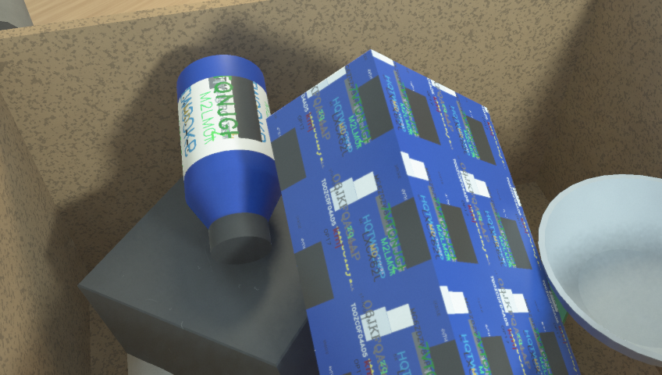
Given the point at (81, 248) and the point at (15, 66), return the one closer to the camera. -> point at (15, 66)
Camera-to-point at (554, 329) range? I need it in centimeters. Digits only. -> 29.3
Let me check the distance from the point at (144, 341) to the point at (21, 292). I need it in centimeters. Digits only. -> 6.9
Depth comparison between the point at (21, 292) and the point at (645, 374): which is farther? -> point at (645, 374)
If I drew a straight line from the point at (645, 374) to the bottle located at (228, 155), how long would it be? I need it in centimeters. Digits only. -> 33.4
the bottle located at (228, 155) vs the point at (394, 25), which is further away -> point at (394, 25)
